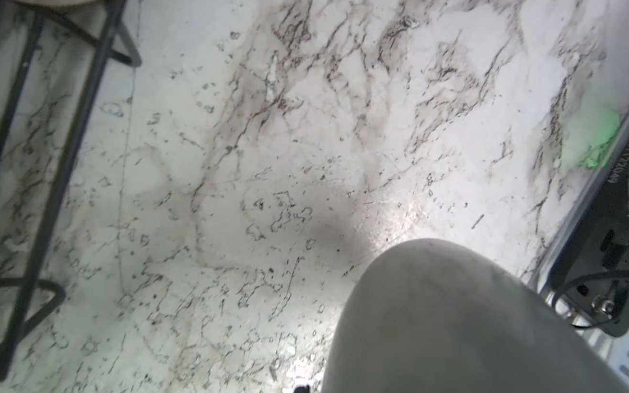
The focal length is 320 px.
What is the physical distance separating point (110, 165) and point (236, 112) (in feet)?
0.220

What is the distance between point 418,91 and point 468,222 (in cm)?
8.1

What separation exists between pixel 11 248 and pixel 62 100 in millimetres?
71

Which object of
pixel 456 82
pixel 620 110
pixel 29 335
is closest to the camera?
pixel 29 335

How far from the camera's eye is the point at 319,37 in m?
0.184

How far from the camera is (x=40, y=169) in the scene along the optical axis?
0.520 feet

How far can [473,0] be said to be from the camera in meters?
0.202

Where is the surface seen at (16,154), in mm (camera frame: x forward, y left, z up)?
(157, 142, 18)

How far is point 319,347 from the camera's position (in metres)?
0.183

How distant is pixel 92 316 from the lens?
6.34 inches

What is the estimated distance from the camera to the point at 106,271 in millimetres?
163

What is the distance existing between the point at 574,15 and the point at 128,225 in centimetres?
29.7

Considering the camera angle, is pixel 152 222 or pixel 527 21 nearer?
pixel 152 222

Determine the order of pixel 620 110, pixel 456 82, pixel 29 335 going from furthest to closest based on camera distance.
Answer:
pixel 620 110 > pixel 456 82 > pixel 29 335

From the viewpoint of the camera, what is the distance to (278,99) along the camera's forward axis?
0.179 m

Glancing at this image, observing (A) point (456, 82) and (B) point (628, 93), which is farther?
(B) point (628, 93)

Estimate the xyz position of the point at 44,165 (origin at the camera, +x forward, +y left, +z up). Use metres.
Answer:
(0.159, 0.130, 0.013)

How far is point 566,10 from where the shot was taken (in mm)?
215

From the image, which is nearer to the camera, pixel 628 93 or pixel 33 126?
pixel 33 126

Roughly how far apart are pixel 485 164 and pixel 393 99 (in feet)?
0.234

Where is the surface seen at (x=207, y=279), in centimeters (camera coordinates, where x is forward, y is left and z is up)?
(17.1, 5.7, -4.3)

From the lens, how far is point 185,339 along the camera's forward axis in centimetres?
16.9

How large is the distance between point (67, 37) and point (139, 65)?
3.7 cm
